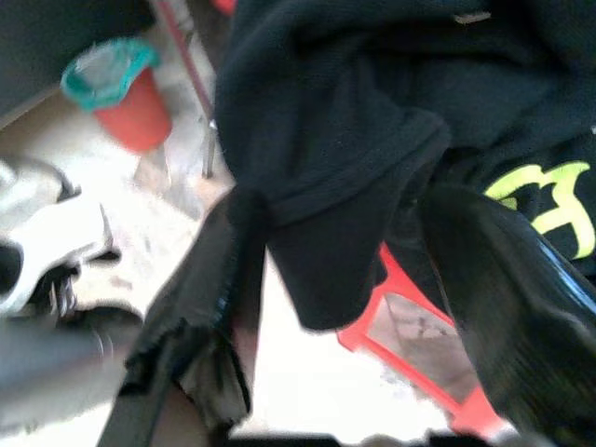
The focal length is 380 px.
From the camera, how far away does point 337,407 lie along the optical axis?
0.774 meters

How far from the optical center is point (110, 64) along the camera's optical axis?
3.213 feet

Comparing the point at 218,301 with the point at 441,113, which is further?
the point at 441,113

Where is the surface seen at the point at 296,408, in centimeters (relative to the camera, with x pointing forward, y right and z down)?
(78.5, -0.2, 39.9)

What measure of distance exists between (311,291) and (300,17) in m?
0.075

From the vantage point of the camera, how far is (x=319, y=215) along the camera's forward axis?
0.102 meters

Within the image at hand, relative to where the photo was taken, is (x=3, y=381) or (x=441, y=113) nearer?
(x=441, y=113)

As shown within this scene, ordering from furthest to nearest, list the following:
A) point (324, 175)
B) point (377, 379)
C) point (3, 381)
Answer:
point (377, 379), point (3, 381), point (324, 175)

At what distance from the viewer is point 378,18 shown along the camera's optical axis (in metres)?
0.093

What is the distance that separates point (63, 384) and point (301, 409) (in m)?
0.586

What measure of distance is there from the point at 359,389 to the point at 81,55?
3.727 feet

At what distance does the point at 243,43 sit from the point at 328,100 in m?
0.027

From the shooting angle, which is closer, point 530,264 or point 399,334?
point 530,264

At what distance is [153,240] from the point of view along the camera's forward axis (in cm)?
111.9

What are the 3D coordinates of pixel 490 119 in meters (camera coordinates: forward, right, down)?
(0.117, 0.060, -0.031)

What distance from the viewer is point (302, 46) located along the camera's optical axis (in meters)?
0.097

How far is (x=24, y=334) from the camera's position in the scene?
28.4 cm

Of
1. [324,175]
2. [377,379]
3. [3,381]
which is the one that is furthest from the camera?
[377,379]

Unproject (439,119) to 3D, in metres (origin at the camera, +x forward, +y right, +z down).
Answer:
(0.102, 0.039, -0.027)

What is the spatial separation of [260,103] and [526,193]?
3.91 inches

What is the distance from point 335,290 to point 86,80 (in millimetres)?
1105

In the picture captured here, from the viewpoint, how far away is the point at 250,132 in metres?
0.104

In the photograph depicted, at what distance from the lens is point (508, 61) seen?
0.114m
